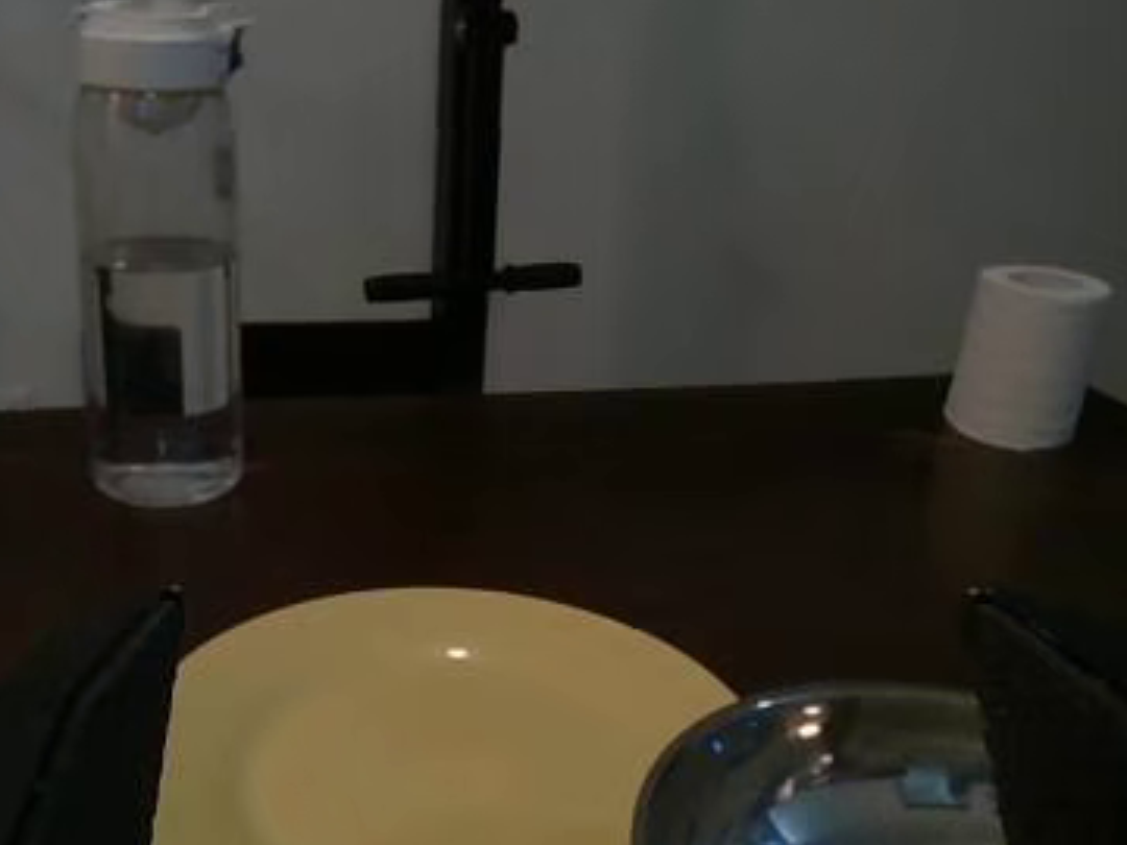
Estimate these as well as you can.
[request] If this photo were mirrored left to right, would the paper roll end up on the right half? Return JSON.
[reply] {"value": "no"}
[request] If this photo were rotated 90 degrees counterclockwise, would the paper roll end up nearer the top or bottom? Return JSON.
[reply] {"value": "top"}
